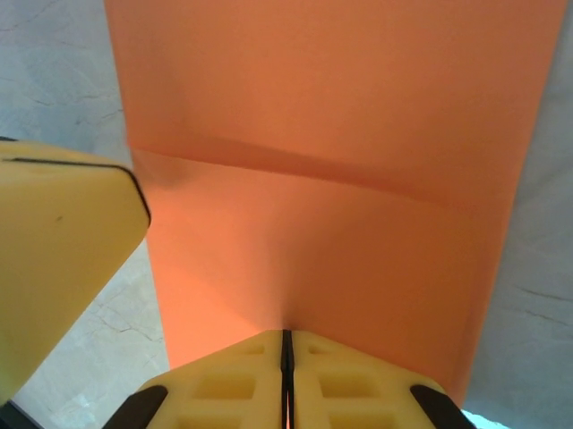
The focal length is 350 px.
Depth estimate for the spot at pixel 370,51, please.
61 millimetres
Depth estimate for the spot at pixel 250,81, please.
75 millimetres
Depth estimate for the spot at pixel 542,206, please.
56 millimetres
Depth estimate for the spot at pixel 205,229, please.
96 millimetres
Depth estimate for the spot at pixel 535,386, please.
67 millimetres
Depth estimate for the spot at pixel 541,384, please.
66 millimetres
